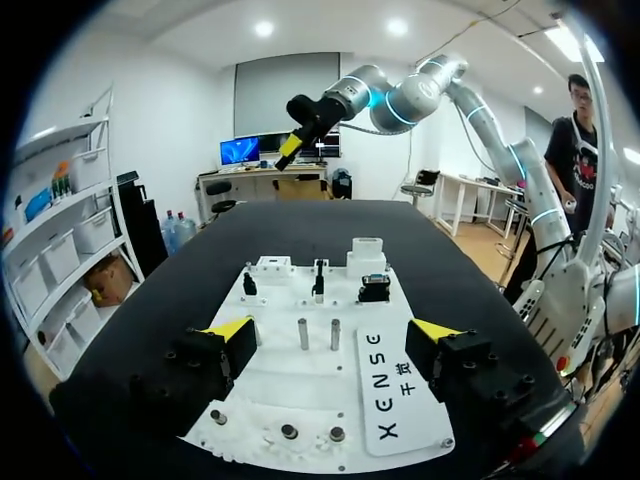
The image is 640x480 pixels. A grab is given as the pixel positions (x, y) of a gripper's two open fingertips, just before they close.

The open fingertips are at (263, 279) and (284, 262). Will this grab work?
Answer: Yes

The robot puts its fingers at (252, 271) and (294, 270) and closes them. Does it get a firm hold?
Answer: Yes

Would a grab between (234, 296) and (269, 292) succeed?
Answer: Yes

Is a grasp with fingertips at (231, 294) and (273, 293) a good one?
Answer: Yes

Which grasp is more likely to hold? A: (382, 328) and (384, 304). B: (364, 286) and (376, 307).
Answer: B

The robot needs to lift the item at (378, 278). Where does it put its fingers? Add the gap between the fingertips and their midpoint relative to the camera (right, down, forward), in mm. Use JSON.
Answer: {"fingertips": [[347, 296], [397, 294]], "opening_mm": 66, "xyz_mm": [55, 66, 258]}

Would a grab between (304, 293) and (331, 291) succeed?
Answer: Yes

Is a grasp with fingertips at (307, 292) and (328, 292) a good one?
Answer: Yes

